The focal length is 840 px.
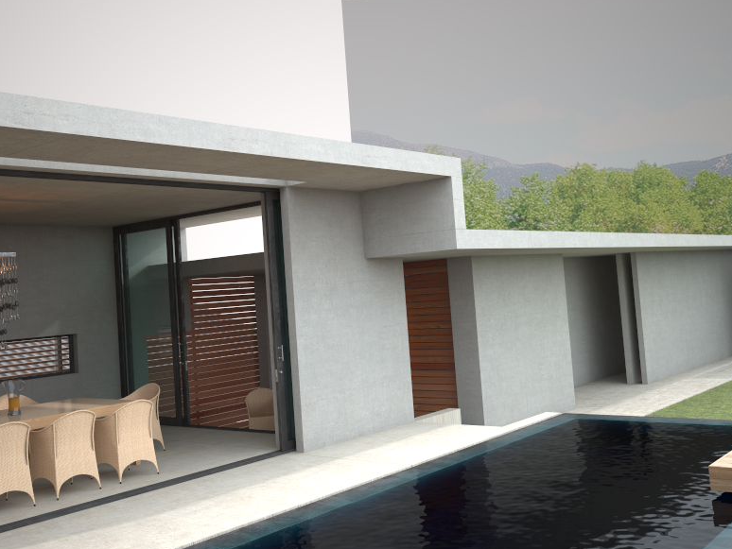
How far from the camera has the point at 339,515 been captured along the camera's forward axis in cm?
732

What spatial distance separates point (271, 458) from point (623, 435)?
418 cm

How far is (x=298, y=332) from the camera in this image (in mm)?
10309

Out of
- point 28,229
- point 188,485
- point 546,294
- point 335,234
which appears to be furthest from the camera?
point 546,294

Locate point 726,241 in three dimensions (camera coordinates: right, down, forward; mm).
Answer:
(8357, -772, 19404)

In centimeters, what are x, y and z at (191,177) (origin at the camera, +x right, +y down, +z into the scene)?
(-192, -107, 915)

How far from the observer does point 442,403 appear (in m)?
14.3

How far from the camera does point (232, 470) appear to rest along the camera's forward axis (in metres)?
9.53

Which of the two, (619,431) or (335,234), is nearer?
(619,431)

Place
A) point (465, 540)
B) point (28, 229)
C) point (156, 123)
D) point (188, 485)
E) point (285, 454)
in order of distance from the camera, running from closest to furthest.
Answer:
point (465, 540) → point (156, 123) → point (188, 485) → point (285, 454) → point (28, 229)

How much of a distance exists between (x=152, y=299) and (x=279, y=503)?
6.29 m

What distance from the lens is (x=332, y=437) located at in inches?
420

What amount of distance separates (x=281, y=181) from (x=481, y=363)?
5.11 m

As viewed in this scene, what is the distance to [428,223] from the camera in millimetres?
10723

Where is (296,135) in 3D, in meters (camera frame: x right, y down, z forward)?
(-0.70, -1.39, 8.32)

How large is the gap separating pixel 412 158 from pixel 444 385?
551 cm

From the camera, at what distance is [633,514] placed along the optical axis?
22.1 feet

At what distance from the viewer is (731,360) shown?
2282cm

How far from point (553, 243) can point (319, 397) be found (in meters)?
4.43

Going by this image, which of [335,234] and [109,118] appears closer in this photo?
[109,118]

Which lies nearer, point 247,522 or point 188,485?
point 247,522

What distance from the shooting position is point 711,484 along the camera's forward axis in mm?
7118

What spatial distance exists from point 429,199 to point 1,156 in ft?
17.6
